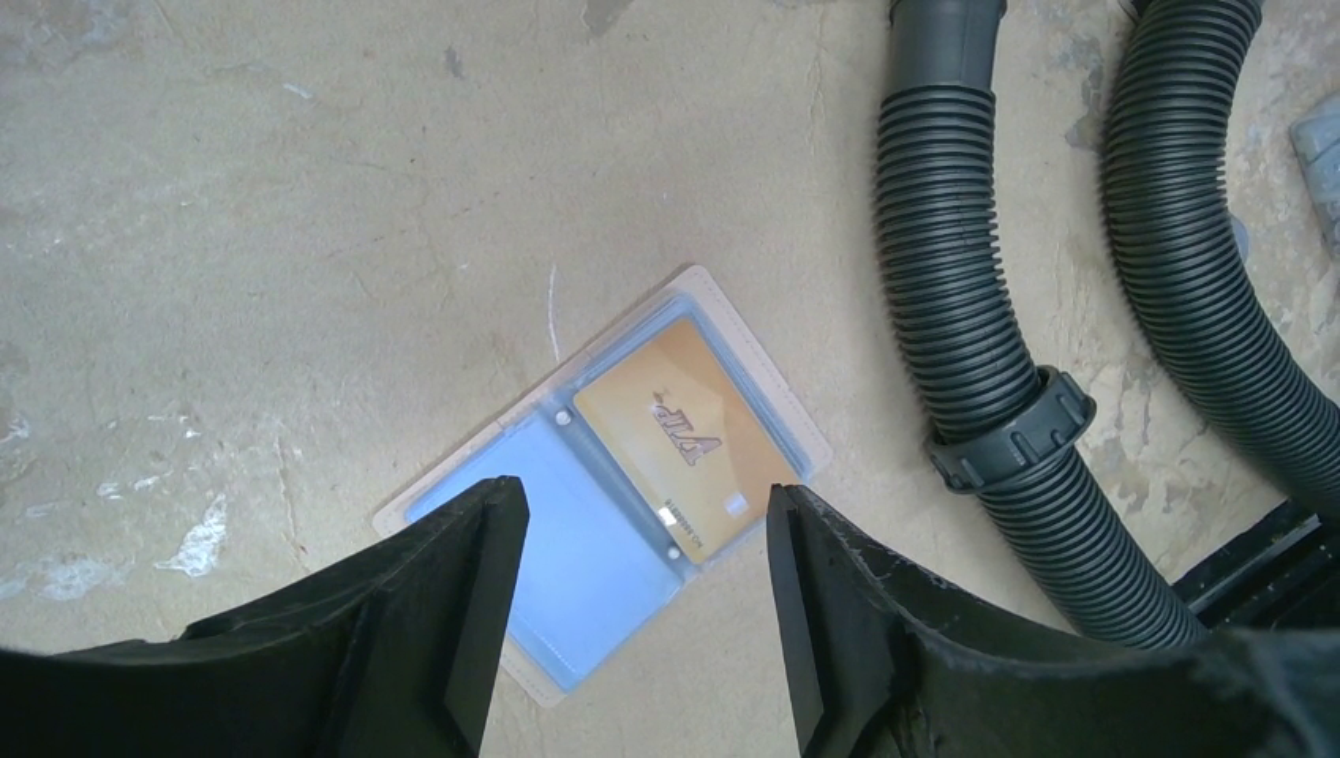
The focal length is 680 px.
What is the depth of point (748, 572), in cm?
30.0
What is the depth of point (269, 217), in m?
0.235
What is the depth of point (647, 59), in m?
0.271
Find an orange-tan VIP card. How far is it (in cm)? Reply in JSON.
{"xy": [672, 419], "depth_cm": 26.8}
